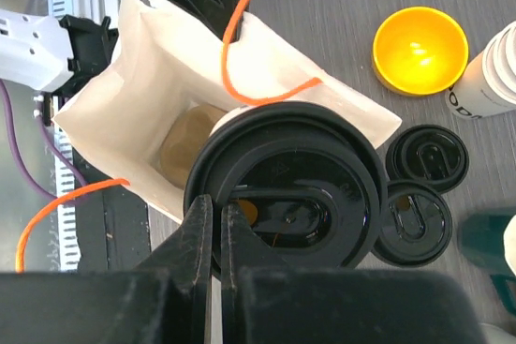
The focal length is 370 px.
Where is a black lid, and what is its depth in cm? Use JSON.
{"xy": [427, 155], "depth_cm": 43.9}
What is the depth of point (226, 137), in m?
0.149
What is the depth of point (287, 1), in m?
0.525
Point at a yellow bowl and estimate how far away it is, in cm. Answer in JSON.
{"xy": [420, 44], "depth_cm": 47.3}
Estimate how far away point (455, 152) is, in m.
0.433
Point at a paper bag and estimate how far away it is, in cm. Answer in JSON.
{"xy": [165, 70], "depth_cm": 34.0}
